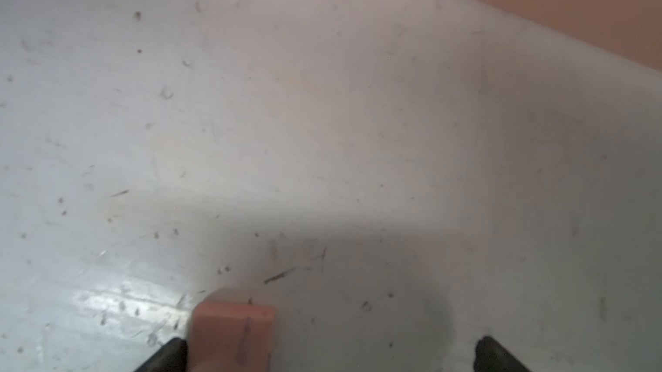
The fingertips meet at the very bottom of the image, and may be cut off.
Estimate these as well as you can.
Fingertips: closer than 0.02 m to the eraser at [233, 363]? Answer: no
